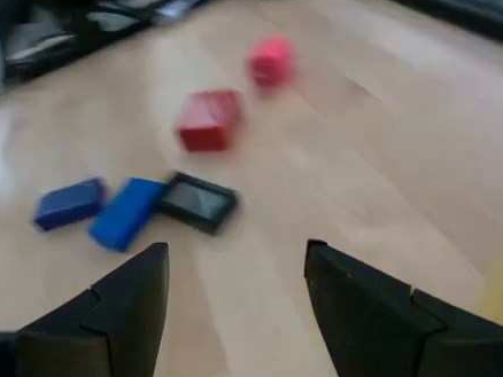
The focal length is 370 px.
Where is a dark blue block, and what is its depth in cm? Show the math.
Position in the image: (123, 218)
Edge pixels: (102, 245), (150, 181)
Apparent size = √((150 - 102)² + (245 - 181)²) = 80 px
Actual size ≈ 6.4 cm
Distance from the camera = focal length × actual size / apparent size = 370 × 6.4 / 80 = 29.6 cm
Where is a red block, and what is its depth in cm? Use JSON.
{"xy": [210, 120], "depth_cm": 31.7}
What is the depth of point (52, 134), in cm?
45.4
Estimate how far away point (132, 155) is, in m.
0.368
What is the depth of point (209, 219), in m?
0.259
